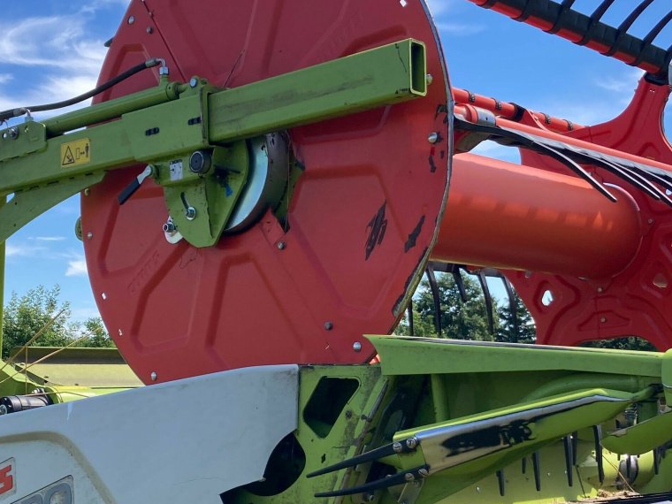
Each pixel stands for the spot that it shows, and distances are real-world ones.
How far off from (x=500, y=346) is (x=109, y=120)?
4.88 feet

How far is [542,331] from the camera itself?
171 inches

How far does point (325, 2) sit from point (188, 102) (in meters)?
0.42

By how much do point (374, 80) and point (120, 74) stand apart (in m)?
0.92

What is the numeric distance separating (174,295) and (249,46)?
71 cm

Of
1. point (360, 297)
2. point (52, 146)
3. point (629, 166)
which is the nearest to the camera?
point (360, 297)

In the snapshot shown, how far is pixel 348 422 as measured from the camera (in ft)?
6.49

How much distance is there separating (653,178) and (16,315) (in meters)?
11.3

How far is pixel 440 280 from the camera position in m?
5.73

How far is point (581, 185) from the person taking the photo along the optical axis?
3.85 metres

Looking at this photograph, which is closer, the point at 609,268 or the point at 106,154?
the point at 106,154

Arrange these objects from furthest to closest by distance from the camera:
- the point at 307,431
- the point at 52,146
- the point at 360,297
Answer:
1. the point at 52,146
2. the point at 360,297
3. the point at 307,431

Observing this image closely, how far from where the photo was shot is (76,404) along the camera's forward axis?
2.24m

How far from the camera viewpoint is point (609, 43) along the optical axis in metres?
4.52

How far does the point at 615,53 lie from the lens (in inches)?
181

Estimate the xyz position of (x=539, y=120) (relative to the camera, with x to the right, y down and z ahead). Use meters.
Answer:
(0.76, -0.49, 4.01)

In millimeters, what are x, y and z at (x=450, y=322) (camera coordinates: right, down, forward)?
(547, 339, 5031)

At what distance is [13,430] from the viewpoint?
2.33 meters

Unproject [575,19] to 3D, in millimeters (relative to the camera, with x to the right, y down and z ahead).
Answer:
(954, -926, 4313)

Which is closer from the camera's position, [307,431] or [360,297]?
[307,431]

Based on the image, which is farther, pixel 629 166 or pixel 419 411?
pixel 629 166

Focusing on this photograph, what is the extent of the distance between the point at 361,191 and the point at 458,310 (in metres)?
2.11

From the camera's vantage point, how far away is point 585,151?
3402mm
